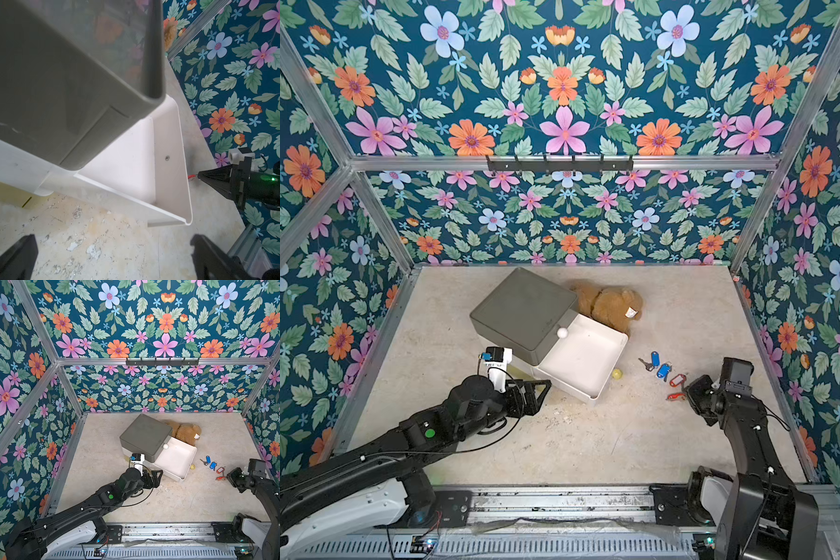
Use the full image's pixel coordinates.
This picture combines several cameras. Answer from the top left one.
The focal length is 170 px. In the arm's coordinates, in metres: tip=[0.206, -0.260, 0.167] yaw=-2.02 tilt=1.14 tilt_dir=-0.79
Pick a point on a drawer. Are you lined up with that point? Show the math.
Drawer: at (168, 154)
Where the gripper would land if lowered vertically: (42, 253)
Error right in the image ≈ 0.145 m
Error up in the image ≈ 0.132 m
Image right, in the arm's axes = (cos(yaw), sin(yaw)) = (cos(-2.02), sin(-2.02)) = (-0.434, -0.901)
Image up, in the arm's axes = (-sin(yaw), cos(yaw)) = (0.901, -0.434)
Move = error right × image right + error up × image up = 0.145 × (-0.434, -0.901) + 0.132 × (0.901, -0.434) = (0.056, -0.188) m
Target = tip + move = (0.206, -0.260) + (0.056, -0.188) = (0.262, -0.448) m
Length of the move = √(0.056² + (-0.188)²) = 0.196 m
Lined up (within 0.02 m)? 0.196 ≥ 0.02, so no
